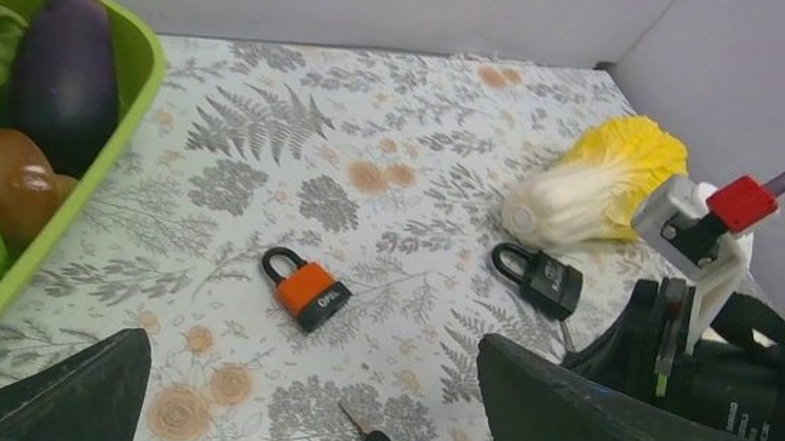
To shift a digital zoom from framing the orange OPEL padlock located at x=310, y=293 to framing the black padlock located at x=548, y=281, which horizontal direction must the view pan in the image, left or right?
A) left
B) right
=> B
With x set to the black padlock located at x=548, y=281's center column, would img[:, x:] contain the orange OPEL padlock located at x=310, y=293's center?
A) no
B) yes
=> A
